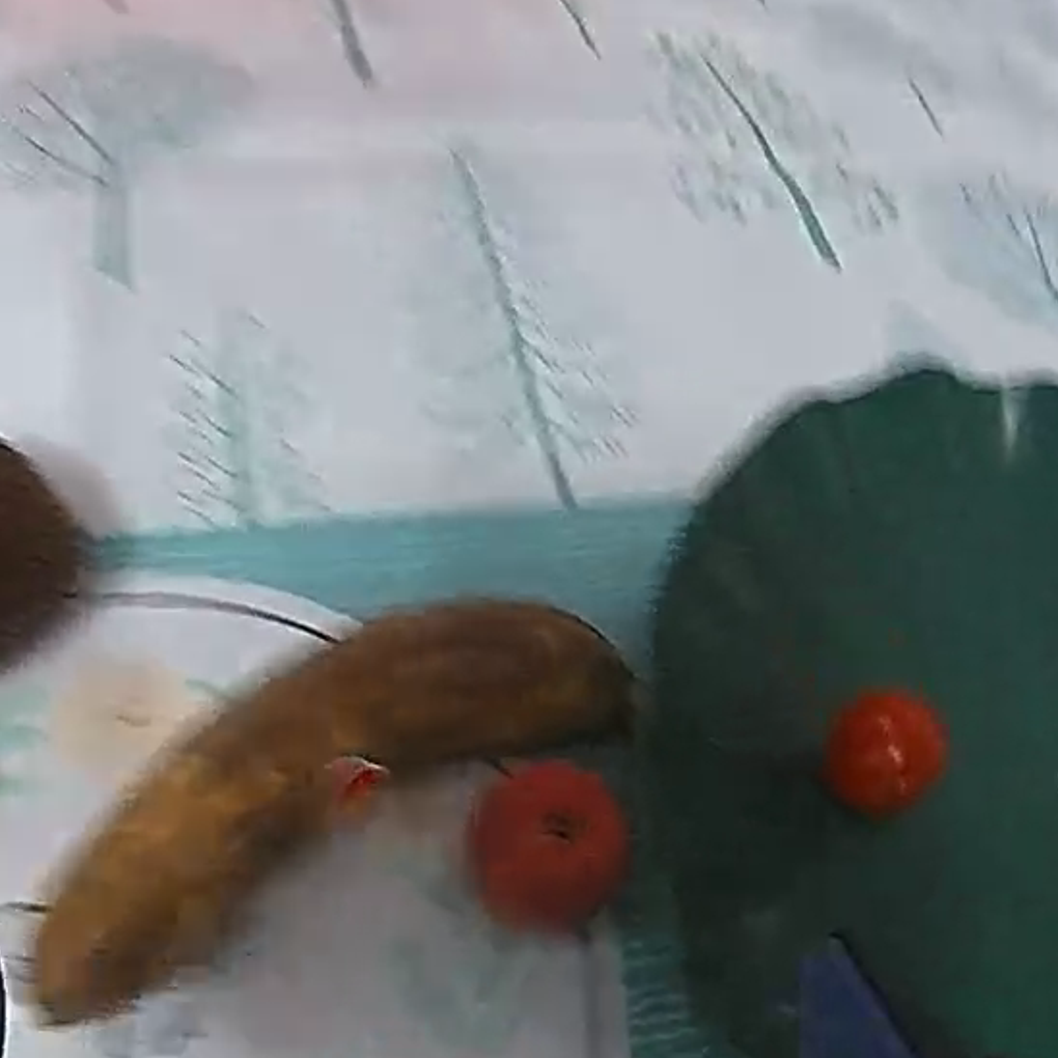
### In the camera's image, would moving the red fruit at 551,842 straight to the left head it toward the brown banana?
yes

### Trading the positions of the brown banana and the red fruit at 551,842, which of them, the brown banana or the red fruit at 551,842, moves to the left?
the red fruit

